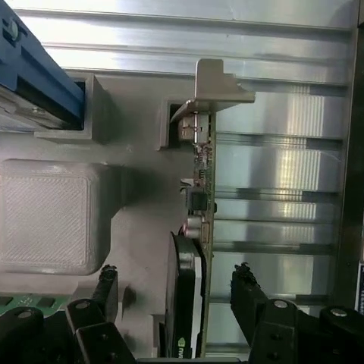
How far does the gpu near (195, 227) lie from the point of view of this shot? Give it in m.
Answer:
0.147
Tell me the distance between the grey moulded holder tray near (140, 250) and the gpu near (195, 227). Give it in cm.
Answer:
8.1
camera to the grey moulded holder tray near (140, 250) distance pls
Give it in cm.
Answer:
21.5
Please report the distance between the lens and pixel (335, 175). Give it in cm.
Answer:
22.9
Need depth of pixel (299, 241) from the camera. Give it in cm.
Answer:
22.9
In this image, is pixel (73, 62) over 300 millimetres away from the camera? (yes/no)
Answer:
no
